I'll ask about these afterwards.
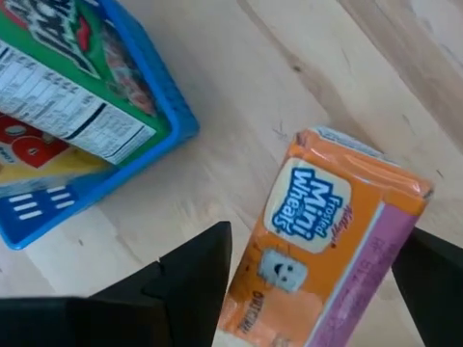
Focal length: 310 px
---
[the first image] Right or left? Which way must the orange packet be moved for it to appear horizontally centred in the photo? left
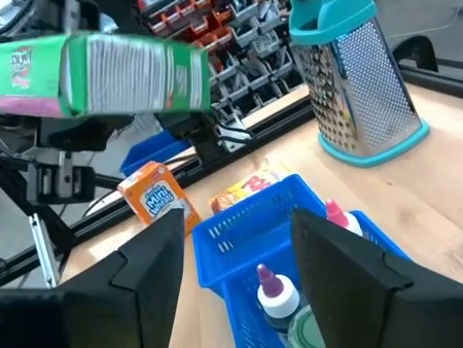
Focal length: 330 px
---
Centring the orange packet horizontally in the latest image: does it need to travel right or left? right
